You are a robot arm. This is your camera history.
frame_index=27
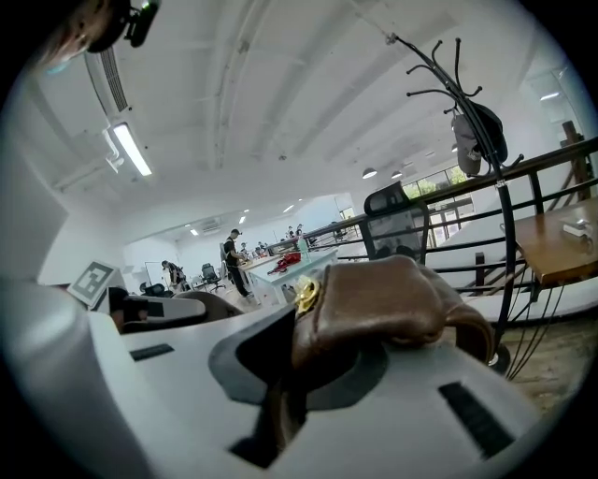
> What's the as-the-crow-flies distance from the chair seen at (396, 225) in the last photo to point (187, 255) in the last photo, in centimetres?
Around 685 cm, point to point.
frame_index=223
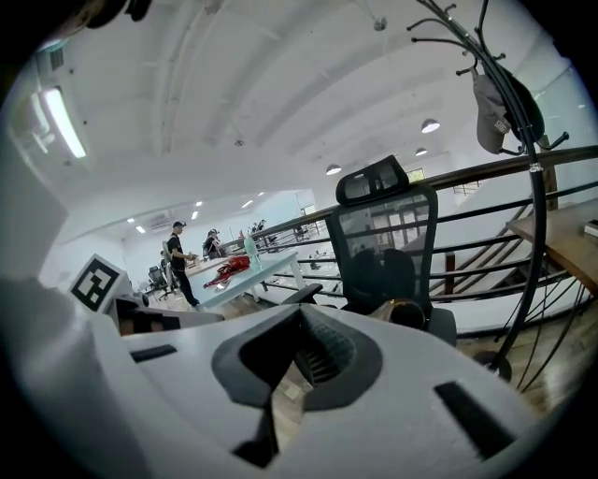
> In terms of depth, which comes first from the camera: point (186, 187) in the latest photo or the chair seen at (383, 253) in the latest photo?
the chair seen at (383, 253) in the latest photo
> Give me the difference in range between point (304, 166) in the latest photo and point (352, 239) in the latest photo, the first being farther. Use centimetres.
It's 422 cm deeper.
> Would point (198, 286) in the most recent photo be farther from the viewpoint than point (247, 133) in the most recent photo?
No.
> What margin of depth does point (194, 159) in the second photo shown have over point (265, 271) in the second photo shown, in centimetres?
166 cm behind.
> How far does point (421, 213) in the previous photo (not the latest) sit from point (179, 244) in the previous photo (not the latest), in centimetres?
About 717 cm apart.
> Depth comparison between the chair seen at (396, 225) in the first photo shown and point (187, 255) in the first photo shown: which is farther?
Point (187, 255) in the first photo shown, it's more distant.
